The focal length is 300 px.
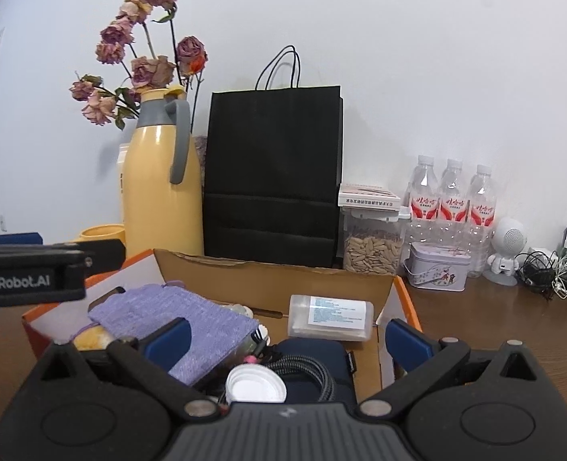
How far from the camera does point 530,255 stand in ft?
1.531

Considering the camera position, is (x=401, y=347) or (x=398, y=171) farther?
(x=398, y=171)

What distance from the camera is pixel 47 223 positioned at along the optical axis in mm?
898

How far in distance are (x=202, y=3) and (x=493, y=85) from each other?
0.713 m

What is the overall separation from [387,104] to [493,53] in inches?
11.69

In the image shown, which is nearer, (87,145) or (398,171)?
(398,171)

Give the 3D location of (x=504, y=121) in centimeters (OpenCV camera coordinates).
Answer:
(46.5, -24.1, 47.6)

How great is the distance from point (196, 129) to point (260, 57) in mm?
223

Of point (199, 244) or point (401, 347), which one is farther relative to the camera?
point (199, 244)

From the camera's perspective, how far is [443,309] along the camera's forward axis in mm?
390

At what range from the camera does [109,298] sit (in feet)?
0.839

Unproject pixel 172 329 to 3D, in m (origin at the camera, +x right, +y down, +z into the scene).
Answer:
(-0.044, 0.039, 0.108)

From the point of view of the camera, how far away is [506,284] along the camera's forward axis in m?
0.474

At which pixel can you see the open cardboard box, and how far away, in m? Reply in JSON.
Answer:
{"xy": [272, 277], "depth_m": 0.361}

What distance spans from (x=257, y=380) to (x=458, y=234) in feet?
1.602

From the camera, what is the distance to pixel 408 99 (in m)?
0.530

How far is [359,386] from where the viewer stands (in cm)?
24.4

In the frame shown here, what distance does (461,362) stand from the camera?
69mm
